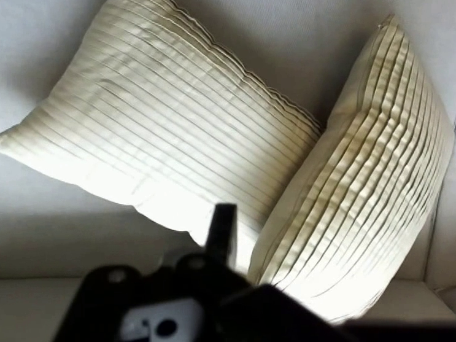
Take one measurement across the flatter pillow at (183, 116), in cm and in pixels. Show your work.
Actual size ≈ 24.5 cm
Edges: (120, 202), (231, 53)
Apparent size = √((231 - 120)² + (202 - 53)²) = 186 px
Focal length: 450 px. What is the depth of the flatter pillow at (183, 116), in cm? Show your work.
Distance from the camera = focal length · actual size / apparent size = 450 · 24.5 / 186 = 59.3 cm
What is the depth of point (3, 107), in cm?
62.2
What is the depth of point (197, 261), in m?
0.116
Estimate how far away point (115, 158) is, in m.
0.561
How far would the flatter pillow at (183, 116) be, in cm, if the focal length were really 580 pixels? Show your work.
Distance from the camera = focal length · actual size / apparent size = 580 · 24.5 / 186 = 76.4 cm
